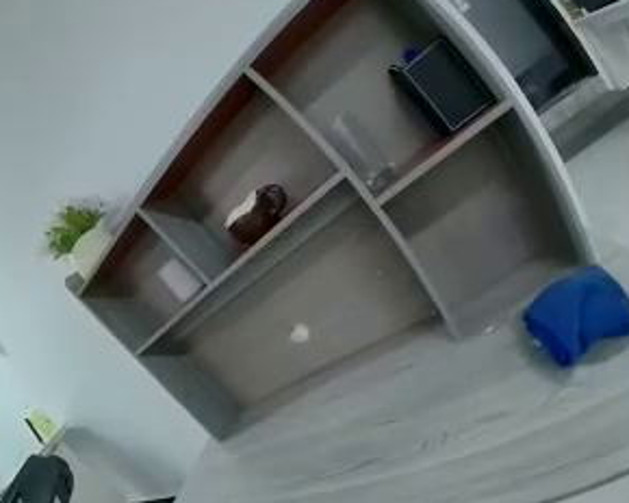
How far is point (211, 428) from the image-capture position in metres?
0.739

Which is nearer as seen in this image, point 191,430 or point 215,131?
point 215,131

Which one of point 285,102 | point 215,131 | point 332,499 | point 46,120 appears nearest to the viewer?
point 332,499

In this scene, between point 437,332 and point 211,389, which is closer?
point 437,332

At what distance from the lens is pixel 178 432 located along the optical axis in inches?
40.83

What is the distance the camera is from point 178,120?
675 mm

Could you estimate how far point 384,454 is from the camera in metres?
0.447

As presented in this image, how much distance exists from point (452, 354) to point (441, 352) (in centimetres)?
2.6

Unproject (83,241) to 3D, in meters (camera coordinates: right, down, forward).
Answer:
(-0.510, -0.056, 0.645)

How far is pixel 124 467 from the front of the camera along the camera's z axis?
3.997 feet

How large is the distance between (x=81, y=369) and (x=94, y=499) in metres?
0.592

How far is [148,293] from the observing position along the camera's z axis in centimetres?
79.4

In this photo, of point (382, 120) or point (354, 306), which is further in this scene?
point (354, 306)

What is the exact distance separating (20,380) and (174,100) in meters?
1.587

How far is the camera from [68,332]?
3.111ft

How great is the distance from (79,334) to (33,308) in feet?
0.811

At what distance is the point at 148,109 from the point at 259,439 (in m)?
0.784

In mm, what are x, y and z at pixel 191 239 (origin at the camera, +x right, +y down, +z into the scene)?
(-241, -33, 656)

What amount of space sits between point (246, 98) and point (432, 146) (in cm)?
31.9

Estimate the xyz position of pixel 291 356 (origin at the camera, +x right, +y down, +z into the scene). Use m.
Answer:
(-0.047, 0.254, 0.803)

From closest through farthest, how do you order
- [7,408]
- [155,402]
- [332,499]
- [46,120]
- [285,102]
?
[332,499], [285,102], [46,120], [155,402], [7,408]

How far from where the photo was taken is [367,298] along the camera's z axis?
73.7cm

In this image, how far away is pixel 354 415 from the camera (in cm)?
57.1
